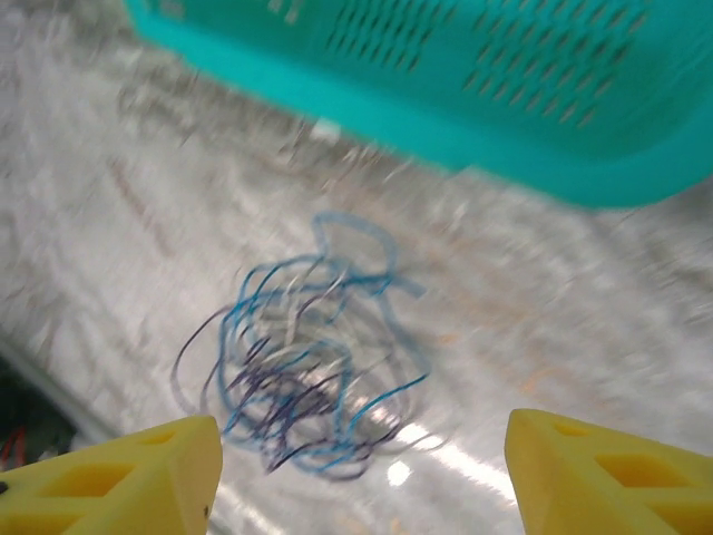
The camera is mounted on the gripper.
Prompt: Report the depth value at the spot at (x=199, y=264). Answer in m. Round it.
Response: 0.33 m

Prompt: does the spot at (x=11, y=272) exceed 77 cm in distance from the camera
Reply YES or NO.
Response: NO

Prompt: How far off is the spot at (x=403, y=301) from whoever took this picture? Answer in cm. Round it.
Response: 25 cm

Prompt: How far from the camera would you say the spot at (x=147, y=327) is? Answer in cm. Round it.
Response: 36 cm

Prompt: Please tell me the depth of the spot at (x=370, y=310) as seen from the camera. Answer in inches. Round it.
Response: 10 in

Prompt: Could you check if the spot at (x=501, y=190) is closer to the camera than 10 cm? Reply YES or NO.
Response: NO

